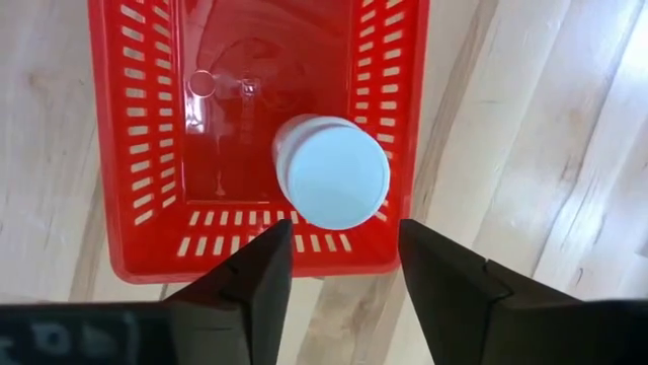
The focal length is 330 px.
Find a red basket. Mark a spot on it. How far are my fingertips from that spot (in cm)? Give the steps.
Where the fingertips would meet: pixel (354, 237), depth: about 10.9 cm
Red basket: pixel (327, 61), depth: about 17.0 cm
Ahead = object depth - fingertip depth = 17.0 - 10.9 = 6.1 cm
Right of the fingertips: about -0.8 cm
Down from the fingertips: about -8.0 cm
Distance = sqrt(ahead^2 + right^2 + down^2) = sqrt(6.1^2 + (-0.8)^2 + (-8.0)^2) = 10.1 cm
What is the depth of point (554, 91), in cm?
20.2
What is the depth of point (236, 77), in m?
0.164
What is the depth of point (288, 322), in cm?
20.0
